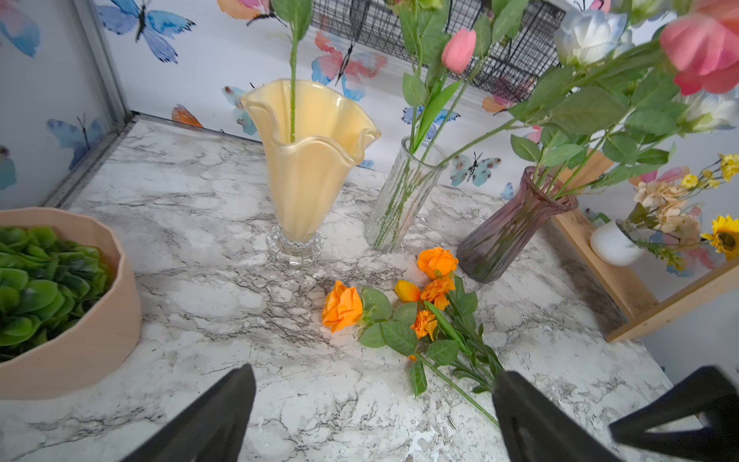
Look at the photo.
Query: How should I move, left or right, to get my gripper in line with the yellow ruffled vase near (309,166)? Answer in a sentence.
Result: To bring the tool in line with the yellow ruffled vase near (309,166), nudge it left.
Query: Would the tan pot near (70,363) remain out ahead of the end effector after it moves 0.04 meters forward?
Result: yes
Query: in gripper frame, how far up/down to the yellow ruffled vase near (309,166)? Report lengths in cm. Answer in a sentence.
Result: The TCP, moving up or down in the tool frame to center on the yellow ruffled vase near (309,166), needs to go 2.7 centimeters up.
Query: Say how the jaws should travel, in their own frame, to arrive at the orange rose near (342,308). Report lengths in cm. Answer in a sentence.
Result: The TCP reaches the orange rose near (342,308) after a tool-frame translation of 4.1 centimeters to the left, 15.5 centimeters down and 21.1 centimeters forward.
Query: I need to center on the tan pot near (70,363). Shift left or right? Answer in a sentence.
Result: From the hand's current position, the tan pot near (70,363) is to the left.
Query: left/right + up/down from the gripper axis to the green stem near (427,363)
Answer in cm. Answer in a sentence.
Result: In gripper coordinates, pointing the fingers straight at the green stem near (427,363) calls for a shift of 7.8 centimeters to the right and 23.4 centimeters down.
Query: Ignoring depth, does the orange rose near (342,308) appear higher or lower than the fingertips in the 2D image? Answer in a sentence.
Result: In the 2D image, the orange rose near (342,308) appears higher than the fingertips.
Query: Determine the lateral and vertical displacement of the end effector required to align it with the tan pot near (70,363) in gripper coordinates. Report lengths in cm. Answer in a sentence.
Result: The alignment correction needed for the tan pot near (70,363) in gripper coordinates is 24.8 centimeters to the left and 9.5 centimeters down.
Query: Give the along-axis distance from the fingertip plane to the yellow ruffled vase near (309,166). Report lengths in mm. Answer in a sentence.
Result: The gripper's remaining advance to be level with the yellow ruffled vase near (309,166) is 209 millimeters.
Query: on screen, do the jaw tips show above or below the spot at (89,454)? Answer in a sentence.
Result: In the frame, the jaw tips are above the spot at (89,454).
